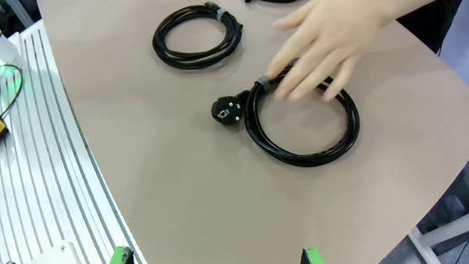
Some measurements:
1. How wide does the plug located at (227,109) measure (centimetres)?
Measured across, the plug located at (227,109) comes to 4.2cm.
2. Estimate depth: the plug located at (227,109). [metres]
The plug located at (227,109) is at a depth of 0.376m.
